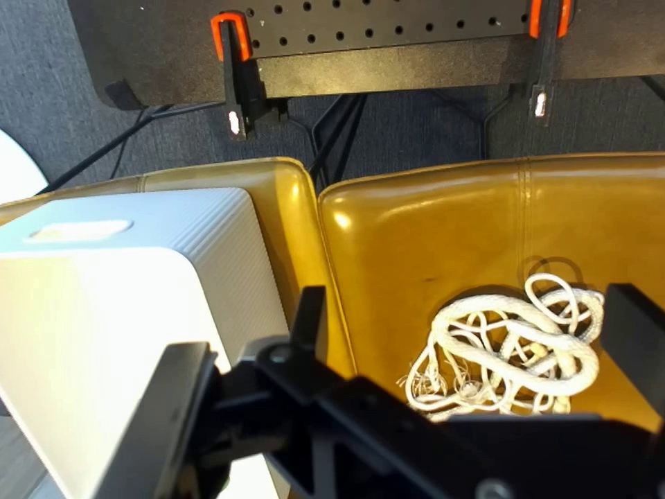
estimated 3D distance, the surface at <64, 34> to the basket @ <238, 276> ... 1110 millimetres.
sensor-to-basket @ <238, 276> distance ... 536 millimetres.
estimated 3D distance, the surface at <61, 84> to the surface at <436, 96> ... 966 millimetres.
